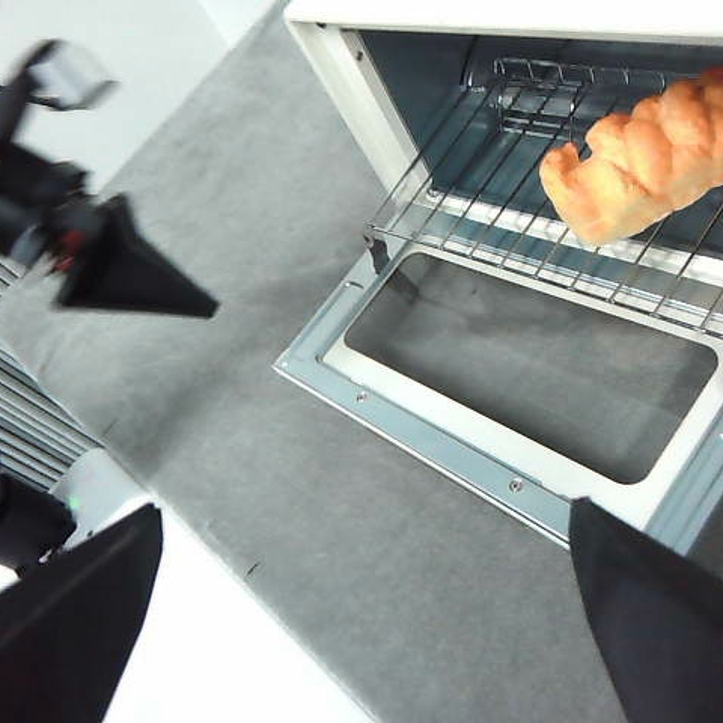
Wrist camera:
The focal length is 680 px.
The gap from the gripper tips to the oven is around 32.9 cm.
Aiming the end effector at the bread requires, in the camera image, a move up.
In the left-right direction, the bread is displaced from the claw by 15.1 cm to the right.
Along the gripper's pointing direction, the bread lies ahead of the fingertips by 22.9 cm.
